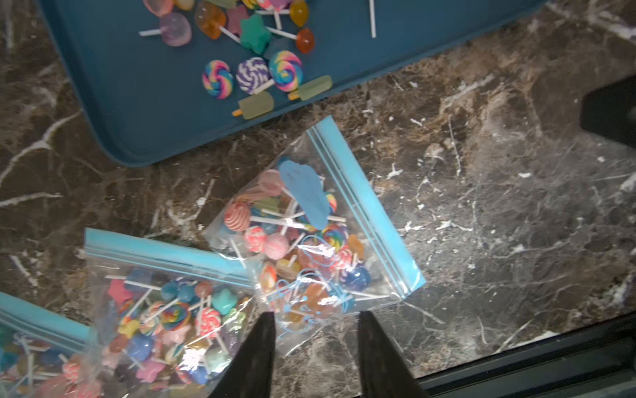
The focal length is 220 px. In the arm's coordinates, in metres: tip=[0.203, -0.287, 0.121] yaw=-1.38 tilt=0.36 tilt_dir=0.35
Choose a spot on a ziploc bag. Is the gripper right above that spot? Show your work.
Ziploc bag: pixel (308, 230)
Going straight down, the gripper lands at: (320, 252)
Offset right in the picture ~ -0.011 m
Offset up in the picture ~ 0.018 m
Picture right, in the arm's axes = (cos(yaw), sin(yaw)) = (cos(-1.38), sin(-1.38)) = (0.190, -0.982)
Picture up, in the arm's axes = (-sin(yaw), cos(yaw)) = (0.982, 0.190)
Move = offset right * picture right + offset up * picture up = -0.011 * (0.190, -0.982) + 0.018 * (0.982, 0.190) = (0.016, 0.014) m
New position = tip + move = (0.203, -0.287) + (0.016, 0.014) = (0.219, -0.273) m
Length of the move = sqrt(0.016**2 + 0.014**2) = 0.021 m
Lined up (within 0.02 m)? 0.021 >= 0.02, so no
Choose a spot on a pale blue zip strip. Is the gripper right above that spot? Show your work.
Pale blue zip strip: pixel (325, 131)
Going straight down, the gripper lands at: (320, 252)
Offset right in the picture ~ 0.004 m
Offset up in the picture ~ 0.092 m
Picture right, in the arm's axes = (cos(yaw), sin(yaw)) = (cos(-1.38), sin(-1.38)) = (0.190, -0.982)
Picture up, in the arm's axes = (-sin(yaw), cos(yaw)) = (0.982, 0.190)
Move = offset right * picture right + offset up * picture up = 0.004 * (0.190, -0.982) + 0.092 * (0.982, 0.190) = (0.091, 0.014) m
New position = tip + move = (0.203, -0.287) + (0.091, 0.014) = (0.294, -0.273) m
Length of the move = sqrt(0.091**2 + 0.014**2) = 0.092 m
Lined up (within 0.02 m)? 0.092 >= 0.02, so no
